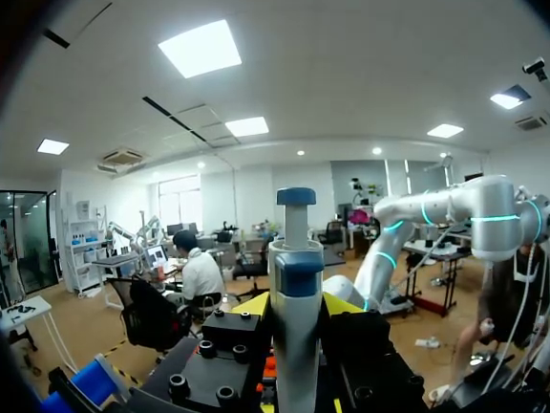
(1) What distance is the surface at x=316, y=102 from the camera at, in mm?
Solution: I'd say 2425 mm.
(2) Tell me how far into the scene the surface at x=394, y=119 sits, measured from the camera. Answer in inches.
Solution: Depth: 106.8 in.
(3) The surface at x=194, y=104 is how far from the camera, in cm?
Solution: Its depth is about 215.4 cm.
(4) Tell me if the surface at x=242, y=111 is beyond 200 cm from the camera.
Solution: yes
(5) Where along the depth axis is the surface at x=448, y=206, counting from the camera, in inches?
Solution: Maybe 14.1 in.
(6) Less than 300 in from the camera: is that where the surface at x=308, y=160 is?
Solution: yes
